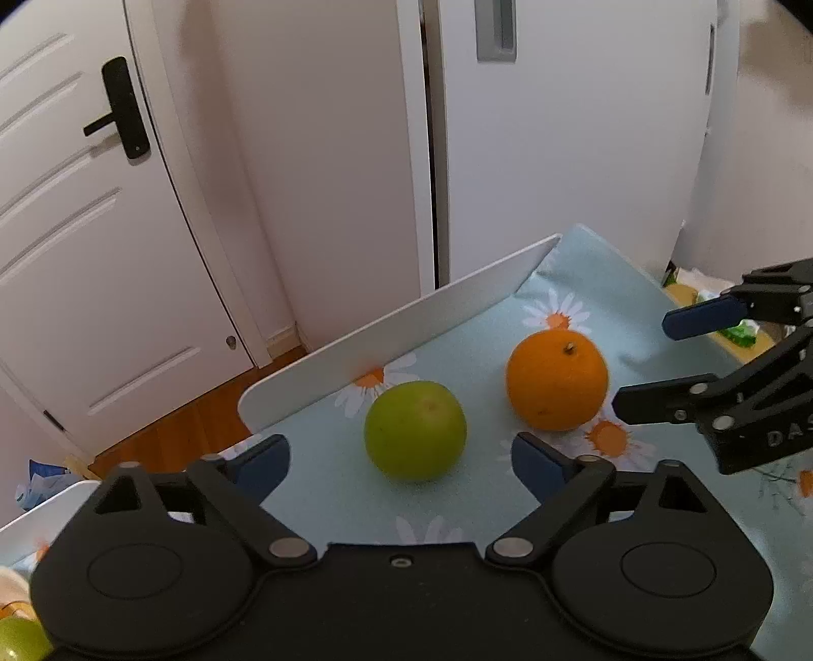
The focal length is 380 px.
**Set the gripper width for the green apple at (x=416, y=423): how wide is it (cm)? Leave out the unit.**
4.9

